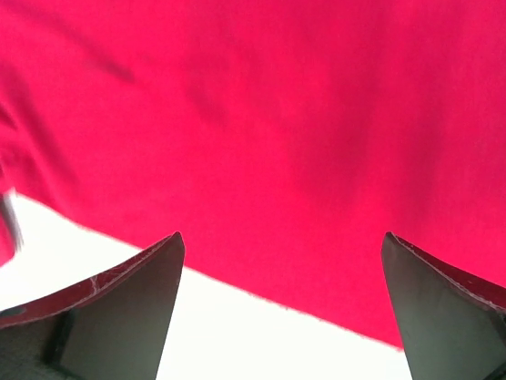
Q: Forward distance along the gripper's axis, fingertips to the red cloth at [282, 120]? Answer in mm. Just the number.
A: 84
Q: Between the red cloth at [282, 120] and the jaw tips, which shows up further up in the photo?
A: the red cloth at [282, 120]
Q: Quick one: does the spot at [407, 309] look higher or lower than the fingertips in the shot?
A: lower
